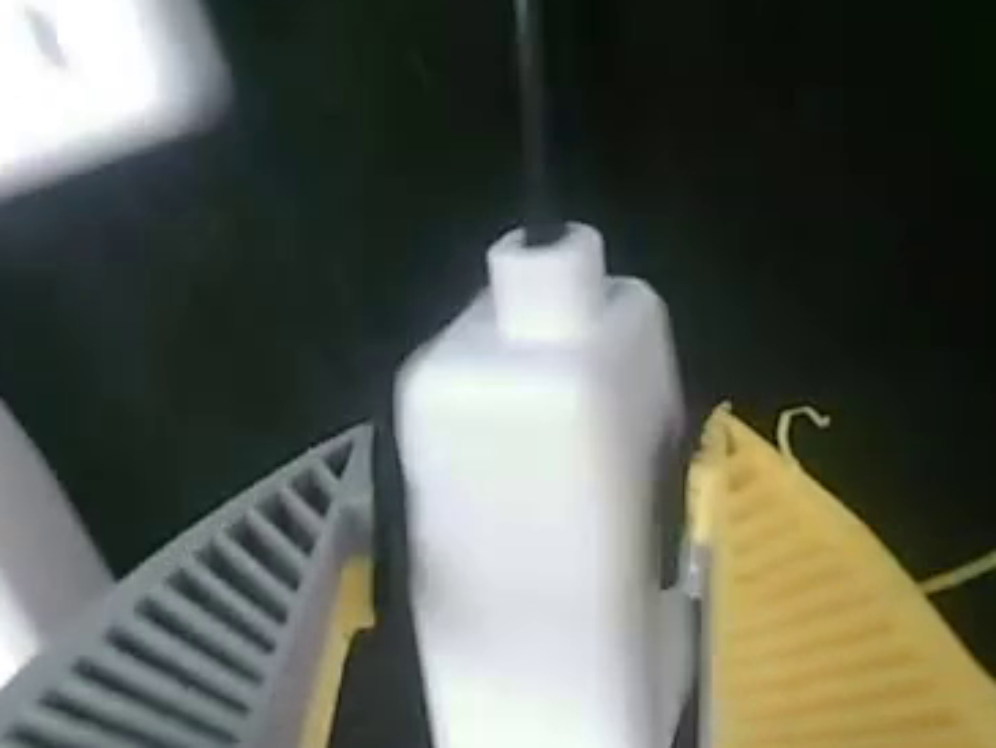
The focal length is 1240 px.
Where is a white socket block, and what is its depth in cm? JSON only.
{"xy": [541, 413], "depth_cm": 11.6}
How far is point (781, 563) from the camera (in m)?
0.106
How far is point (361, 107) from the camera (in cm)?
13.0
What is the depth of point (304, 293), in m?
0.135
